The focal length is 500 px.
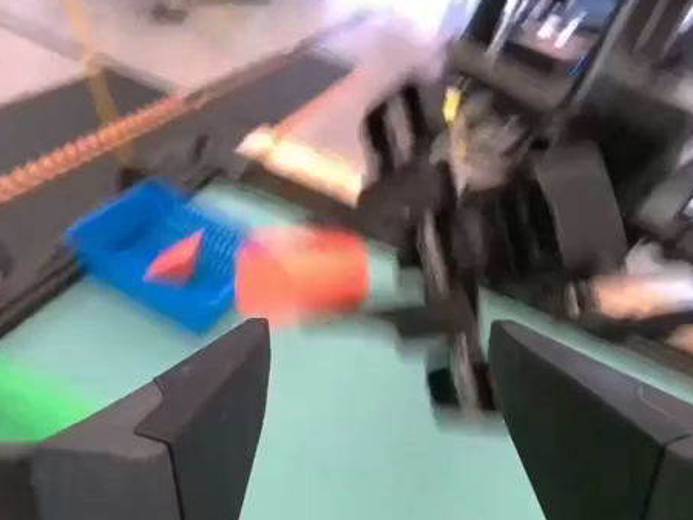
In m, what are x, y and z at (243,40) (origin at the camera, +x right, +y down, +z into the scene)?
(-0.754, -1.595, 3.609)

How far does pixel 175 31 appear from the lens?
342.9 centimetres

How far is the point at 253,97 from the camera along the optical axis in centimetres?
291.0

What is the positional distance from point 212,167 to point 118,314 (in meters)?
0.254

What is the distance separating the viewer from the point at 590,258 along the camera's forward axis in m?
0.230

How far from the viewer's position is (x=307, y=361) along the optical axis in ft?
1.524

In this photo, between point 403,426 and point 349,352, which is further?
point 349,352

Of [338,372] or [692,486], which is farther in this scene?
[338,372]

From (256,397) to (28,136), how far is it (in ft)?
8.081

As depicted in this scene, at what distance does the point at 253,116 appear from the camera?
273.4 centimetres

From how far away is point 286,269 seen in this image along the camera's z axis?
0.212m

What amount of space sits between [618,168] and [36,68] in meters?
3.050

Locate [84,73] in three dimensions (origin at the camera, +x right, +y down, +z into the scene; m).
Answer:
(-1.421, -1.011, 2.653)

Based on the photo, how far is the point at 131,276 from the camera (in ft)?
1.454

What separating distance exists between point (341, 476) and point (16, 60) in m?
3.034

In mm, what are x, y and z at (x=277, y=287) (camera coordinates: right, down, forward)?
(-30, 12, 217)

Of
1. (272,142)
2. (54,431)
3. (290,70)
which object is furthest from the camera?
(290,70)

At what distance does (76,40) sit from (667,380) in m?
3.400

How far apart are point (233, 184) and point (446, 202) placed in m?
0.430

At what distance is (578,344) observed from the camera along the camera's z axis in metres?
0.568

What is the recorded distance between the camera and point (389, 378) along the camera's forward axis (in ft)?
1.555

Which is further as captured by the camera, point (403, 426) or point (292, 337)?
point (292, 337)

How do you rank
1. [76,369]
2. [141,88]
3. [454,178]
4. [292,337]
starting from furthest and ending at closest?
[141,88], [292,337], [76,369], [454,178]
